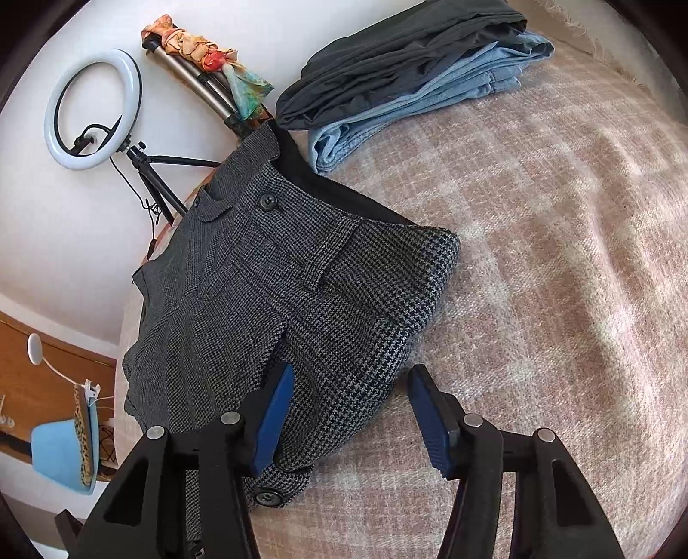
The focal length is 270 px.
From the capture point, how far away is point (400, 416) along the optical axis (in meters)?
0.12

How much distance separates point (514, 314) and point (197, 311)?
0.23 m

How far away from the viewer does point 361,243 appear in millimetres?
148

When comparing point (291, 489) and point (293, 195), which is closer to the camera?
point (291, 489)

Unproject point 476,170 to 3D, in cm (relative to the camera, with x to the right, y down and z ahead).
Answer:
(8.0, -8.0, 13.9)

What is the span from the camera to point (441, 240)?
0.12 meters

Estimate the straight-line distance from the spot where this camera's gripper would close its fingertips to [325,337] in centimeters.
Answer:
2.1

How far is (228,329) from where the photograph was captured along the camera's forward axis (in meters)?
0.18

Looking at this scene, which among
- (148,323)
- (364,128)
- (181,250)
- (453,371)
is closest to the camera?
(453,371)

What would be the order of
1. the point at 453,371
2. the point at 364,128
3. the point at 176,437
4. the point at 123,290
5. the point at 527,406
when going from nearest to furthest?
the point at 176,437, the point at 527,406, the point at 453,371, the point at 364,128, the point at 123,290

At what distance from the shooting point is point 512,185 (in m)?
0.12

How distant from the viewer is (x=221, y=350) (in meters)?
0.17

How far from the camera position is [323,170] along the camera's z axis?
21.2 centimetres

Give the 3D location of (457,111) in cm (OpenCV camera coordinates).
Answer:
(8.8, -15.0, 16.2)

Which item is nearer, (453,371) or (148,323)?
(453,371)

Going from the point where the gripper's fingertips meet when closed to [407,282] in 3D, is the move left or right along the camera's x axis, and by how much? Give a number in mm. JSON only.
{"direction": "right", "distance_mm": 26}

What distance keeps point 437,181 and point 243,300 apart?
0.16 metres

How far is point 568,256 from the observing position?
0.311 feet

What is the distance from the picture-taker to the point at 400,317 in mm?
114

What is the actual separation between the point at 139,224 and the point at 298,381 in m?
0.72

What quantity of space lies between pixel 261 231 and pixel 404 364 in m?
0.15

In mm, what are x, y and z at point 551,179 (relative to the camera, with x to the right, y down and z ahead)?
(117, -68, 109)

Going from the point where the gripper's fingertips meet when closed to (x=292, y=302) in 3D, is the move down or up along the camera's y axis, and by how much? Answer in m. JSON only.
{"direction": "up", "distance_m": 0.033}

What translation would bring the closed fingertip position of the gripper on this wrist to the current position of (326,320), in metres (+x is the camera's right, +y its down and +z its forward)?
(-0.013, -0.024, 0.010)

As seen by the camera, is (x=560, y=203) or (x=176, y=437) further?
(x=560, y=203)

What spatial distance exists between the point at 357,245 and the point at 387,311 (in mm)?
48

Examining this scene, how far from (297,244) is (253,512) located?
19.4 centimetres
